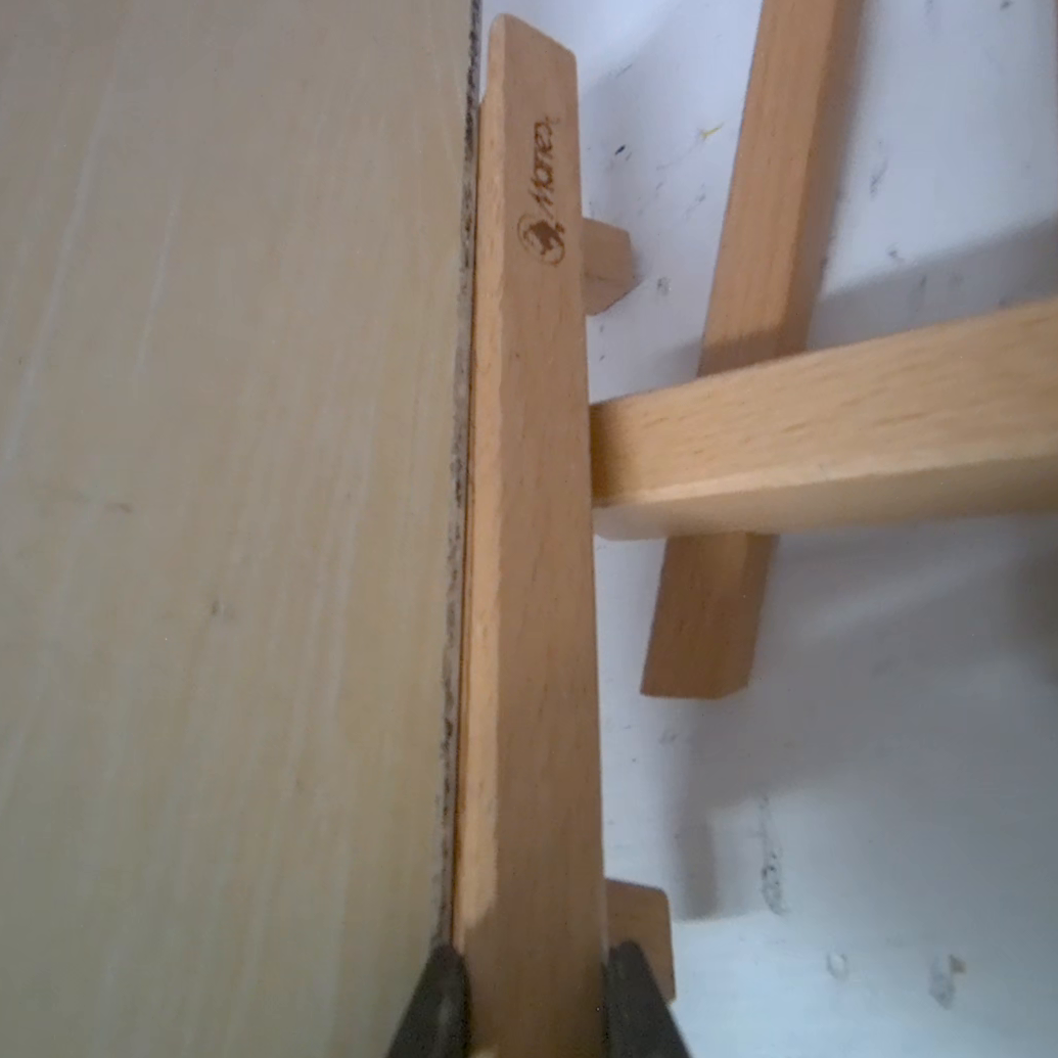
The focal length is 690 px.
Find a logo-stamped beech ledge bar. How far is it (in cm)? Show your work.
Pixel: (533, 513)
Edge pixels: (465, 590), (594, 592)
Size in the image = √((594 − 465)² + (592 − 590)²) = 129 px
Actual size ≈ 2.0 cm
Distance = focal length × actual size / size in the image = 690 × 2.0 / 129 = 10.7 cm
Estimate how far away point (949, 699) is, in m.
0.128
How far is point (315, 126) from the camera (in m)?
0.120
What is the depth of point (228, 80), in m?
0.114
